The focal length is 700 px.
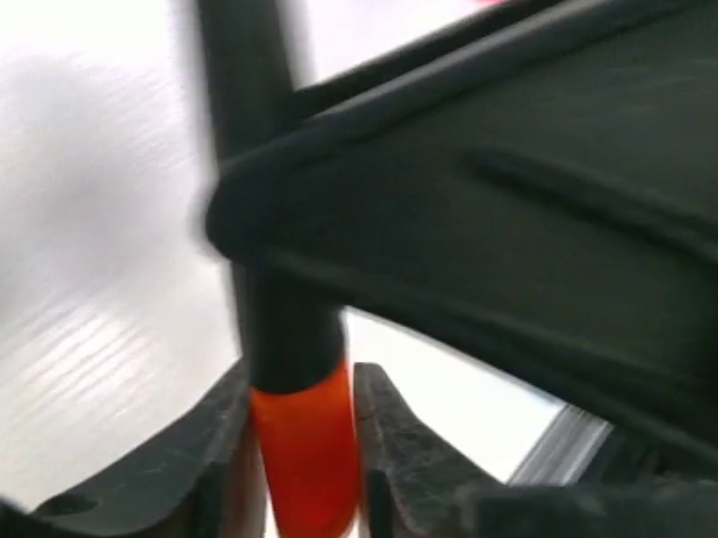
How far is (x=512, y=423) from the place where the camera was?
0.374 meters

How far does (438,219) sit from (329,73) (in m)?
0.210

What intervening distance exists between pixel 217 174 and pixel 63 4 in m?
0.159

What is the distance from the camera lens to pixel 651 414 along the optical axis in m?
0.086

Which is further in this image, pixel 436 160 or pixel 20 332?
pixel 20 332

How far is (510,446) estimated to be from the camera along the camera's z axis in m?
0.373

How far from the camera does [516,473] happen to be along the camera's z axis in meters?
0.377

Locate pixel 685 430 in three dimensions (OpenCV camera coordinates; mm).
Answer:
(40, 20, 85)

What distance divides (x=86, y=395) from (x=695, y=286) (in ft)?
0.623

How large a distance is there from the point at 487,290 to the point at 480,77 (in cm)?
2.6

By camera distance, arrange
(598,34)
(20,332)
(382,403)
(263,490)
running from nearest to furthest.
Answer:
(598,34) → (382,403) → (263,490) → (20,332)

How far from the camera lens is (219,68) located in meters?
0.089

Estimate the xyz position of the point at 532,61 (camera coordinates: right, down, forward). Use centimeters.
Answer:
(1.9, -2.3, 7.9)

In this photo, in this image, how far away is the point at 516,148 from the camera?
0.271 feet

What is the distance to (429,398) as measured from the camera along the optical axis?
0.328 meters

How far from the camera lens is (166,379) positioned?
9.38 inches

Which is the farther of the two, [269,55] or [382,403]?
[382,403]

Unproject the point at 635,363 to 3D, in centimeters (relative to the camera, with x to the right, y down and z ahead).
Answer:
(3.5, 1.2, 8.9)

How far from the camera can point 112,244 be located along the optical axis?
0.737 feet

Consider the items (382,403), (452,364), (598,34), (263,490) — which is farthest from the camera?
(452,364)

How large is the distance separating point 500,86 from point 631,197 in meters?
0.021

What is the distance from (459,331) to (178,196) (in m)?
0.171

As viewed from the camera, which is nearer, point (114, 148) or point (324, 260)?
point (324, 260)
